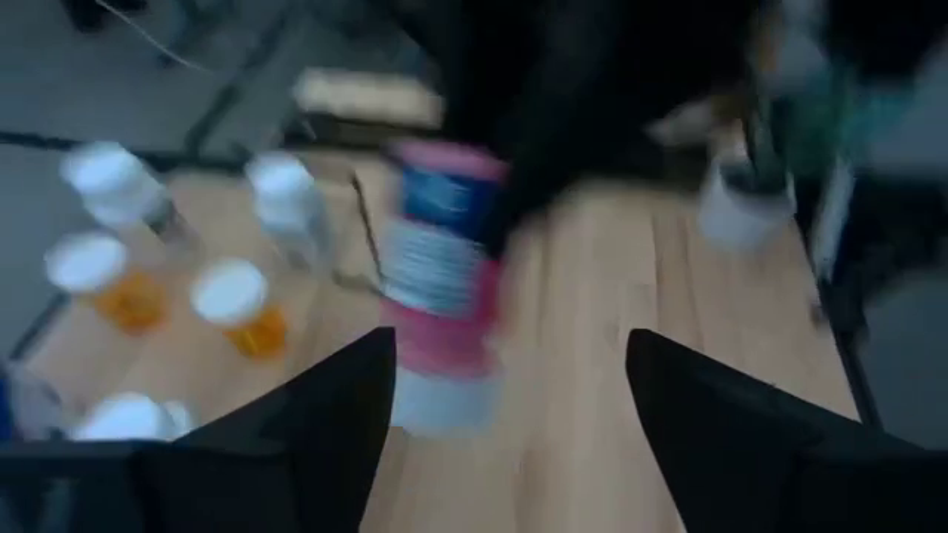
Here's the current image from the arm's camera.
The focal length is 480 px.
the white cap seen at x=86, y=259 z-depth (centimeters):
32.0
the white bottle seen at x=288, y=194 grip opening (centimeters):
5.0
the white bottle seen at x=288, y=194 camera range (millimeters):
344
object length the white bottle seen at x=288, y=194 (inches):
4.1
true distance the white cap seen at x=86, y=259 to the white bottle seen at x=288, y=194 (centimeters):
13.8
